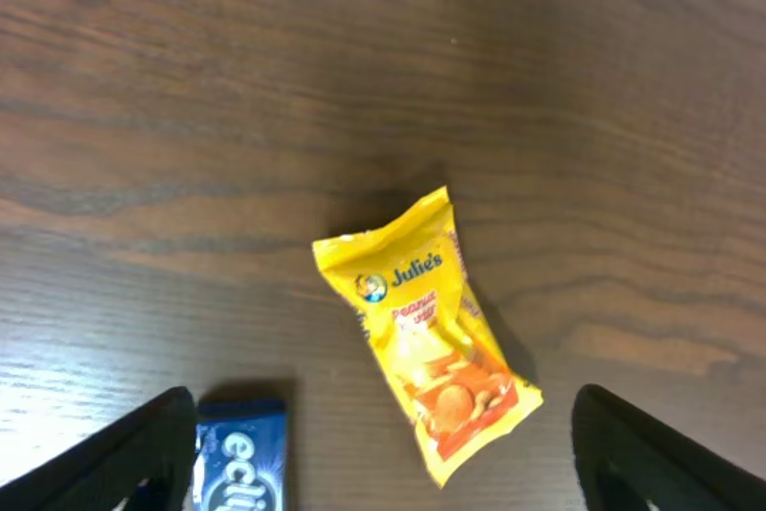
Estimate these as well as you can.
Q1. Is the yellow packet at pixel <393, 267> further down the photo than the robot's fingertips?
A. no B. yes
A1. A

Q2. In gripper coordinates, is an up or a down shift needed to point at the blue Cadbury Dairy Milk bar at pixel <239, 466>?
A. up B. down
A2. B

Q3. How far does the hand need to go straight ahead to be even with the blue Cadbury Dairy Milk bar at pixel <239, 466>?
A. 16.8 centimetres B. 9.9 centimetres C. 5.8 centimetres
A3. C

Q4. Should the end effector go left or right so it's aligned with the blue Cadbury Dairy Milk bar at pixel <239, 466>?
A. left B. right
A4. A

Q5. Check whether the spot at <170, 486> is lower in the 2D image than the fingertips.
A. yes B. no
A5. A

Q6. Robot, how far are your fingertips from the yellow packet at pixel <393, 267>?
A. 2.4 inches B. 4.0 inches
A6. B

